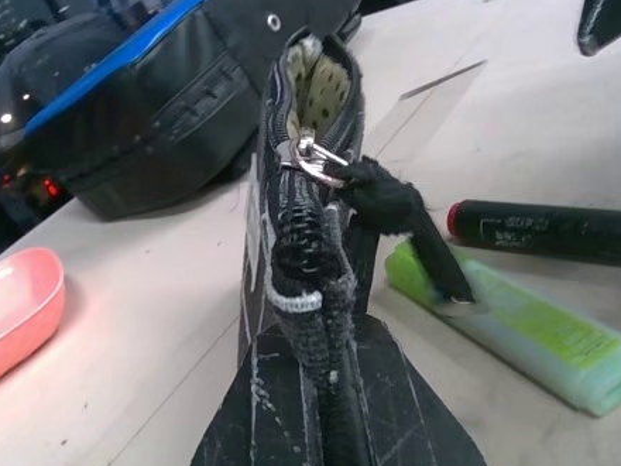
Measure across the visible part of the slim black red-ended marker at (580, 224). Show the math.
Actual size ≈ 1.9 cm
Edge pixels: (579, 258), (582, 207)
Size in the image = √((582 − 579)² + (258 − 207)²) = 51 px
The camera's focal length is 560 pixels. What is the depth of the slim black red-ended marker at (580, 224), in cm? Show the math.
Distance from the camera = focal length × actual size / size in the image = 560 × 1.9 / 51 = 20.9 cm
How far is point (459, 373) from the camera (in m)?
0.193
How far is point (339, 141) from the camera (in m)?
0.112
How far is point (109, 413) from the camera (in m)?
0.272
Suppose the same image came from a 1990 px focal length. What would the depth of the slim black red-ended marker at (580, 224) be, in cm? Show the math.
Distance from the camera = focal length × actual size / size in the image = 1990 × 1.9 / 51 = 74.1 cm
